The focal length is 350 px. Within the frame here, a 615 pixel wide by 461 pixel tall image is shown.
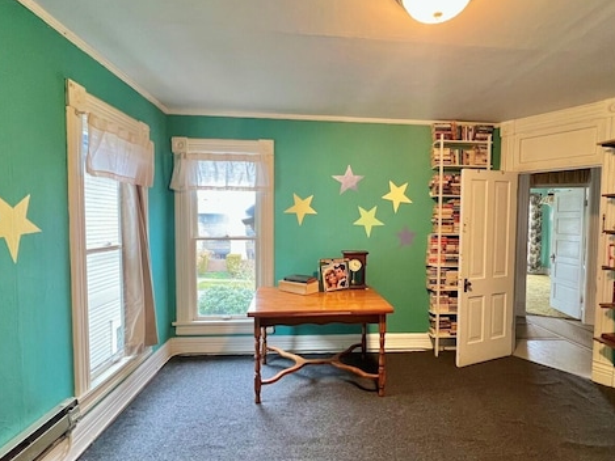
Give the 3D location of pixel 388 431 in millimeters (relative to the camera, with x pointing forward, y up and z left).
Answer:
(2224, -1336, -547)

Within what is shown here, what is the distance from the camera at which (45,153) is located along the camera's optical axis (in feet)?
6.28

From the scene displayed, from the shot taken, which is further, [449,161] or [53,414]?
[449,161]

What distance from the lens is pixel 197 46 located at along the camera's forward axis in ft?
7.12

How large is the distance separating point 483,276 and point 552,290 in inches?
132

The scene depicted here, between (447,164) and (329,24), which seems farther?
(447,164)

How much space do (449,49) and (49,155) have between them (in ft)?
7.50

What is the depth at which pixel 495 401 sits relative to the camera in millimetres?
2543

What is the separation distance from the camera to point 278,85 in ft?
9.04

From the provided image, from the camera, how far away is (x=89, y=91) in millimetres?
2320

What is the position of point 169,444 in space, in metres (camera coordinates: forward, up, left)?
(2.20, -1.33, 0.84)

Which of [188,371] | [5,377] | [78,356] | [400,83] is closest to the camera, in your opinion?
[5,377]

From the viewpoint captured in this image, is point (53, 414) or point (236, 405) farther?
point (236, 405)

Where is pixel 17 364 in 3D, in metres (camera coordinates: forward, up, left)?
(1.72, -0.63, 1.33)

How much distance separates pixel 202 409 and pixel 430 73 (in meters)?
2.93

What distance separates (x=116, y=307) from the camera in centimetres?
271

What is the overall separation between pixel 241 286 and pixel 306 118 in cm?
185

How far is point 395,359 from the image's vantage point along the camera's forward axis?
135 inches

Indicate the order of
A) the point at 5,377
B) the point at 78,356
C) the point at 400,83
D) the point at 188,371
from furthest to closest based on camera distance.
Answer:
the point at 188,371 > the point at 400,83 > the point at 78,356 > the point at 5,377

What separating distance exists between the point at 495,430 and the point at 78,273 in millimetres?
2804

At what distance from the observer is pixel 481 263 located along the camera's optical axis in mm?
3282

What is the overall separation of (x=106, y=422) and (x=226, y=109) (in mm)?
2730

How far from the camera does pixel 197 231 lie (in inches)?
143
